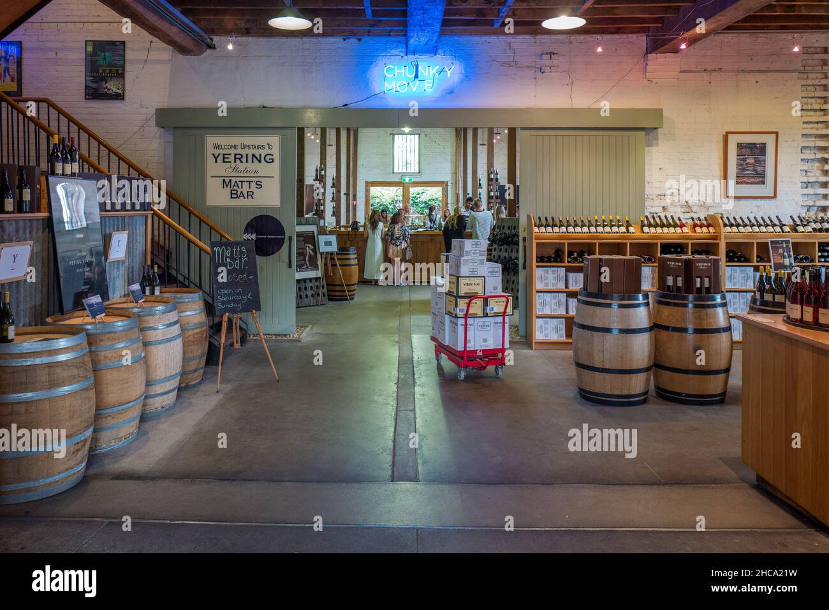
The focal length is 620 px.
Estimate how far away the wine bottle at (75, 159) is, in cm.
548.0
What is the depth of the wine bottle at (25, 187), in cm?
429.3
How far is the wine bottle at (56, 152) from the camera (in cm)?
504.5
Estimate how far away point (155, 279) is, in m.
5.418
